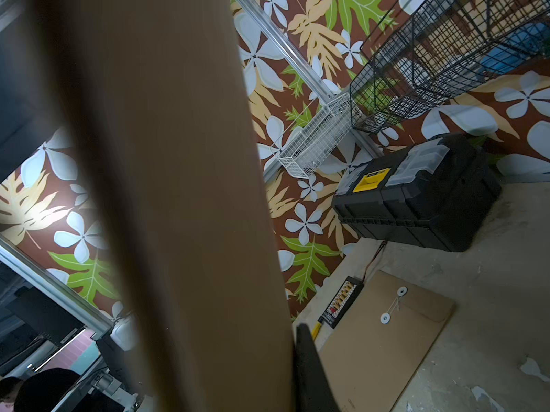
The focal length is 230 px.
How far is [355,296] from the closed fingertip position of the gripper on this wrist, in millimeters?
615

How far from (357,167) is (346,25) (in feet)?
1.301

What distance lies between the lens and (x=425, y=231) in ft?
1.590

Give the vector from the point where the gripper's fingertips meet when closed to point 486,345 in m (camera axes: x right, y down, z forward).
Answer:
(0.317, 0.149, 0.238)

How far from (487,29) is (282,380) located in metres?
0.559

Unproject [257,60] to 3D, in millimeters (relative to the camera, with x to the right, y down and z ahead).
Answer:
(-56, -468, 799)

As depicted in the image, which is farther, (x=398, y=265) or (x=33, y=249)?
(x=33, y=249)

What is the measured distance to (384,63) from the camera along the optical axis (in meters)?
0.533

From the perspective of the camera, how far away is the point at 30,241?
72.0 centimetres

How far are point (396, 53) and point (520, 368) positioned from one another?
553mm

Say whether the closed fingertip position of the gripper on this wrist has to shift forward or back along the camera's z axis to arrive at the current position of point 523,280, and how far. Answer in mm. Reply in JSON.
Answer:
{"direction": "forward", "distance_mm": 255}

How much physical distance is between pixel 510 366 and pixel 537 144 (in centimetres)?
40.4

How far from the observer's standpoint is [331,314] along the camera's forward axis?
64.9 centimetres

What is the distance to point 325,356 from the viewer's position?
58.0cm

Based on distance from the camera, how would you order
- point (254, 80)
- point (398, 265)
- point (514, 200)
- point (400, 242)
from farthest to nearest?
1. point (254, 80)
2. point (400, 242)
3. point (398, 265)
4. point (514, 200)

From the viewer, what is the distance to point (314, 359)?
74 mm

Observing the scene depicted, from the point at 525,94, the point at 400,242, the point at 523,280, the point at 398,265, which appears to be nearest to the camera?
the point at 523,280

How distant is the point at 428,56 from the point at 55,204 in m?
1.046

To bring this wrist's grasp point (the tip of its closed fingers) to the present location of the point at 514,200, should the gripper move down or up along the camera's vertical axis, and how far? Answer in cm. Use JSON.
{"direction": "up", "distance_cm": 6.1}

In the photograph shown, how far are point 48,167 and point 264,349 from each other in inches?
36.80

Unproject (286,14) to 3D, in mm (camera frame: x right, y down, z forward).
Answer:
(36, -542, 701)

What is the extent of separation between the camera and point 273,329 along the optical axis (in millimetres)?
70

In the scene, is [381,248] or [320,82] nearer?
[381,248]

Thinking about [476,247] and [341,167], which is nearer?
[476,247]

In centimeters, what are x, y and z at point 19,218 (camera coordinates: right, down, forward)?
(-73.4, 3.4, 71.2)

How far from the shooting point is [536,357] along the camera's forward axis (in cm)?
28.4

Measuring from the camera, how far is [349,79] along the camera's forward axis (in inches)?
27.56
